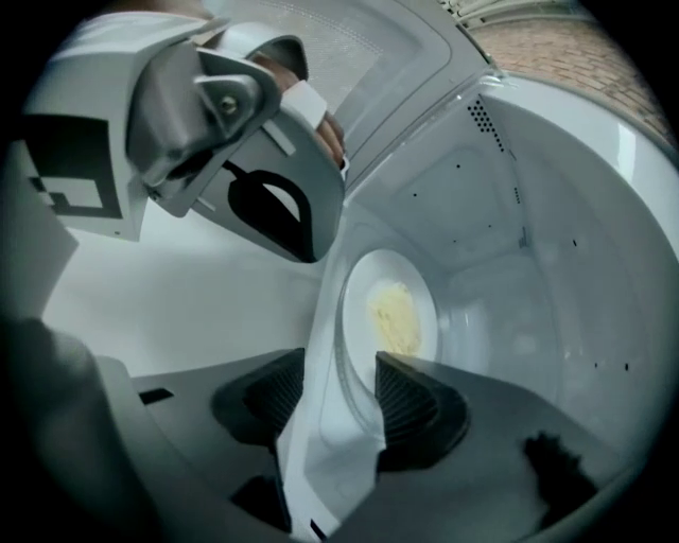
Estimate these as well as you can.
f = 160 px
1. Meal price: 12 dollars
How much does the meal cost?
The meal costs 12 dollars.
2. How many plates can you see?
One plate
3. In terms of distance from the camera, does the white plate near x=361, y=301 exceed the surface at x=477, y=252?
No.
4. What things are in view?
I can see an open microwave, a plate with pale yellow food on it, my gripper's jaws, and another gripper-like device with a black and white marker.
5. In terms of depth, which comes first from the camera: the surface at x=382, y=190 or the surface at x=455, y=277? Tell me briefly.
Closer: the surface at x=382, y=190
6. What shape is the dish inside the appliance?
The dish is round, though it looks oval from this angle.
